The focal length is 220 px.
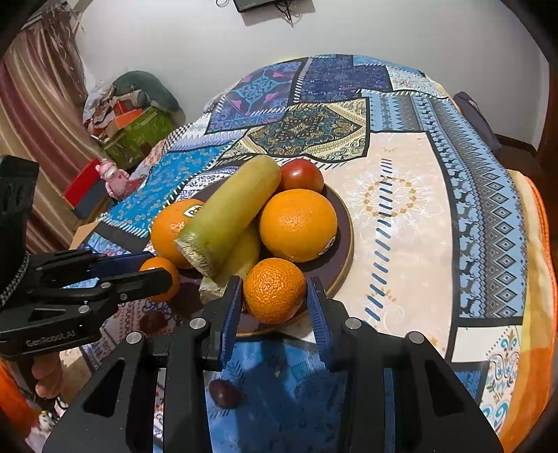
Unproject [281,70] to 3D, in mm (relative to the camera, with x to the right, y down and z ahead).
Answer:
(23, -412, 439)

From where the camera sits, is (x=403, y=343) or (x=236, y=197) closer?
(x=403, y=343)

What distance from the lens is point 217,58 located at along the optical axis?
1019 mm

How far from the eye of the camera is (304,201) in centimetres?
16.1

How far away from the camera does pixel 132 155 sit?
124.0 centimetres

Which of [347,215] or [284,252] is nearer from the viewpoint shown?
[284,252]

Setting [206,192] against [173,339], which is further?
[206,192]

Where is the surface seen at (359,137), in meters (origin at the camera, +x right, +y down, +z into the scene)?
(0.127, -0.138, 0.277)

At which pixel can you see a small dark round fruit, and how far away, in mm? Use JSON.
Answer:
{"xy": [225, 394], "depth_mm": 116}

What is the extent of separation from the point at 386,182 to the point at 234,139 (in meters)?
0.307

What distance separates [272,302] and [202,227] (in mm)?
64

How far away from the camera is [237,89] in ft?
1.511

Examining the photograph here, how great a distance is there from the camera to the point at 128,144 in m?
1.155

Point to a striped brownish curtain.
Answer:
[31,115]

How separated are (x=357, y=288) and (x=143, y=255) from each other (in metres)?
0.173

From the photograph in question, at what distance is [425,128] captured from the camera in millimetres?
233

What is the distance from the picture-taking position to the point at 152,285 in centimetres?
12.4

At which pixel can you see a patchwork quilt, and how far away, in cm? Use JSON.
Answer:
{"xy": [401, 195], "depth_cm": 17.6}

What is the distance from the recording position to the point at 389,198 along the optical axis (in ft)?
0.595

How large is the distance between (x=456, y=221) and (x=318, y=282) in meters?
0.137
